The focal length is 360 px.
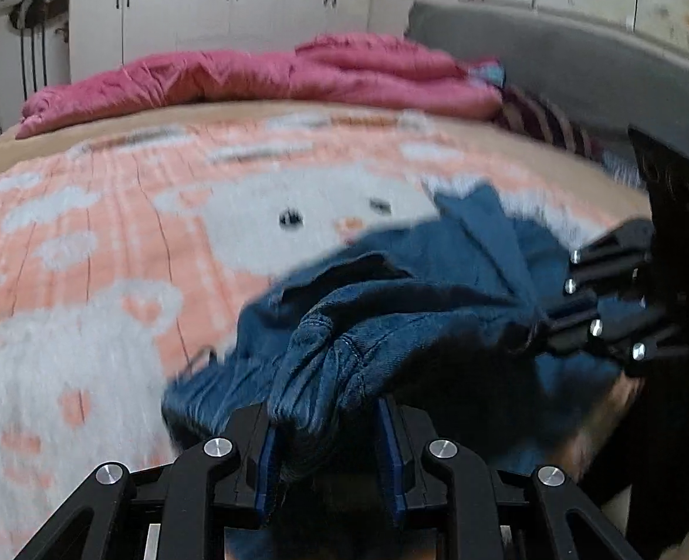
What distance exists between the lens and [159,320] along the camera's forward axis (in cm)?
22.9

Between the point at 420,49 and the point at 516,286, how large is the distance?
1.487 metres

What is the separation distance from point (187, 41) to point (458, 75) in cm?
200.1

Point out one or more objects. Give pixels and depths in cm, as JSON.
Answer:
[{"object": "white wardrobe", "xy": [223, 8], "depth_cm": 199.3}, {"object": "blue denim pants", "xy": [423, 296], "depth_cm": 13.2}, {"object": "orange-and-white blanket", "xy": [53, 284], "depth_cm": 23.4}, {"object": "pink duvet", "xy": [270, 76], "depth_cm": 94.1}]

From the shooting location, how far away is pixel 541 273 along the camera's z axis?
31.6 cm

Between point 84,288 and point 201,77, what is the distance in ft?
2.913

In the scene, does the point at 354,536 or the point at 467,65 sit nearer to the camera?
the point at 354,536

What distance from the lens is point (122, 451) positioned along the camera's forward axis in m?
0.146

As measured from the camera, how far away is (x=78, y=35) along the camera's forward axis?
60.15 inches

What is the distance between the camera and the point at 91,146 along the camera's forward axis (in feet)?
1.630

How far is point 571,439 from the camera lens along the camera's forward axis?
0.183 m

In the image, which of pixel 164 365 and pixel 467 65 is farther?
pixel 467 65

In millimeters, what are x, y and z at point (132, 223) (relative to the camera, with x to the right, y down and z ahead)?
(-217, -60, 324)

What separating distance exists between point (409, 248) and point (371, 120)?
1.777 ft

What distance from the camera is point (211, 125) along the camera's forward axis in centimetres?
63.4

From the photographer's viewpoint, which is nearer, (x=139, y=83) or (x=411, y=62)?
(x=139, y=83)

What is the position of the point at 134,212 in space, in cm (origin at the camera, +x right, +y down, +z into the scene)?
(-22.9, -7.7, 34.3)

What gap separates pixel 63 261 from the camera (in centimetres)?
26.0
